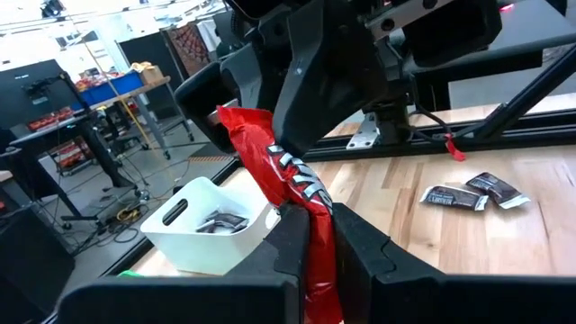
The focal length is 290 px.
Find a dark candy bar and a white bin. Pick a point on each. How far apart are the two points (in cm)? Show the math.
Dark candy bar: pixel (441, 194), depth ≈ 37.0 cm
White bin: pixel (199, 252), depth ≈ 36.6 cm
Offset across the image ≈ 31.5 cm
Depth offset = 37.0 - 36.6 = 0.4 cm
Straight-line distance = √(offset across the image² + depth offset²) = √(31.5² + 0.4²) = 31.5 cm
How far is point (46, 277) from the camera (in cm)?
197.6
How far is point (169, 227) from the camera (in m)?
0.448
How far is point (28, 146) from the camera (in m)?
2.650
